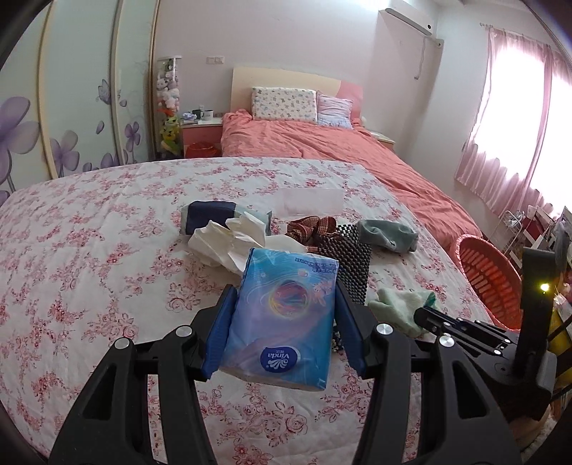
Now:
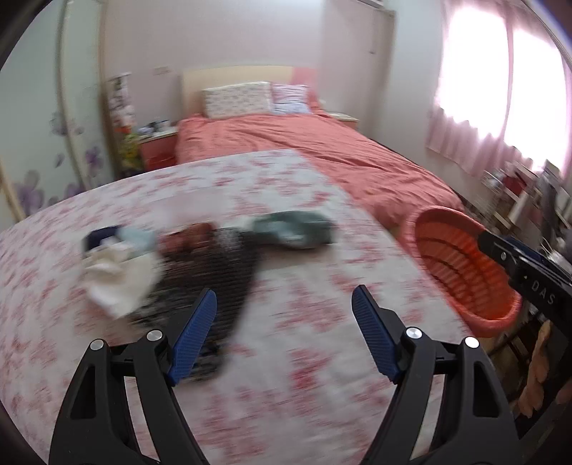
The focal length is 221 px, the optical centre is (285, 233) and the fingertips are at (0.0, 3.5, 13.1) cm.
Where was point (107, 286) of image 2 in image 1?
[241, 259]
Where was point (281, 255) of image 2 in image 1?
[378, 254]
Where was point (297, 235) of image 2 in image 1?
[393, 240]
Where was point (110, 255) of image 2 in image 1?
[248, 230]
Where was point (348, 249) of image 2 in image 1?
[422, 258]
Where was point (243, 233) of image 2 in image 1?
[355, 232]
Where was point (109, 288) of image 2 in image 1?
[244, 262]
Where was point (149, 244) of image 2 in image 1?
[267, 226]
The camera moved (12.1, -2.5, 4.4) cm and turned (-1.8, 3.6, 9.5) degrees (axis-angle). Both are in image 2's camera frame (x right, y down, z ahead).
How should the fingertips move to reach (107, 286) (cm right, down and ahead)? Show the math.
Match in image 1: (241, 259)
Lens distortion: too large to triangulate
Estimated depth ~ 15.3 cm
Right of the camera ~ -16.6 cm
Down from the camera ~ 5.1 cm
From the fingertips = (right, down, depth) - fingertips = (-16.6, 5.1, 15.3) - (0.0, 3.5, 13.1) = (-16.6, 1.6, 2.2) cm
Between the fingers? no
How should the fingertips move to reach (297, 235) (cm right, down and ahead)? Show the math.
Match in image 1: (393, 240)
Lens distortion: too large to triangulate
Estimated depth ~ 25.7 cm
Right of the camera = (x - centre x) * depth / focal length = (297 - 285) * 25.7 / 221 = 1.4 cm
Down from the camera = (y - centre y) * depth / focal length = (235 - 233) * 25.7 / 221 = 0.2 cm
From the fingertips = (right, down, depth) - fingertips = (1.4, 0.2, 25.7) - (0.0, 3.5, 13.1) = (1.4, -3.3, 12.6) cm
Between the fingers? no
